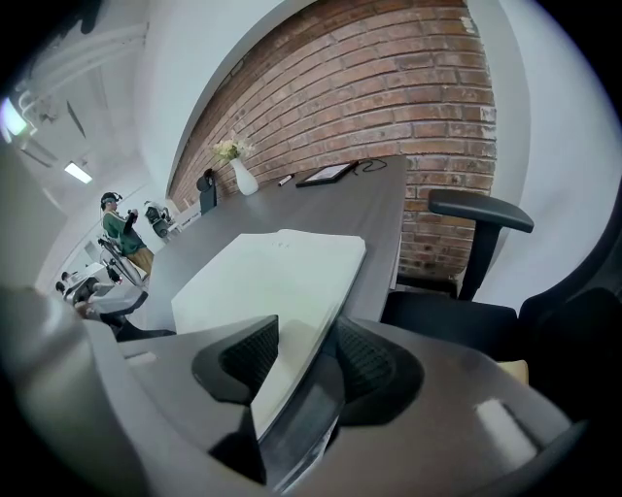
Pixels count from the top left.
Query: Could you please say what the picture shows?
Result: A wide-angle view shows a gripper's dark jaws by a stack of pale sheets on a table, with a vase of flowers, a black chair and a person in the background.
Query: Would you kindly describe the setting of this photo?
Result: It is an indoor, office-like room with a dark table beside a brick wall.
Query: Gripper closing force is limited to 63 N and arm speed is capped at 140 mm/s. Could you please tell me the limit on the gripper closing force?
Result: 63 N
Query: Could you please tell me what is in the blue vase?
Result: The vase is white; it holds pale flowers.
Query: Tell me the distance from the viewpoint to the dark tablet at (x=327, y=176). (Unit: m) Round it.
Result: 0.44
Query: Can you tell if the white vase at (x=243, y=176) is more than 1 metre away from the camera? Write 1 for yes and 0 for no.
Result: 0
